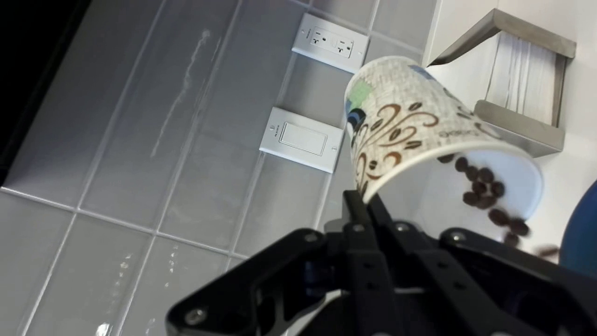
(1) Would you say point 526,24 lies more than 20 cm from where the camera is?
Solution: Yep.
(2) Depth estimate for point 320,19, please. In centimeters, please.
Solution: 58.0 cm.
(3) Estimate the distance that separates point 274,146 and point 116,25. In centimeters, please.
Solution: 30.6 cm.
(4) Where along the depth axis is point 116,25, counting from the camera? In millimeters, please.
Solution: 524 mm.
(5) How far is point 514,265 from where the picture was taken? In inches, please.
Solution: 4.1 in.
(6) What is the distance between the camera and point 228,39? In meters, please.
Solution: 0.548 m.
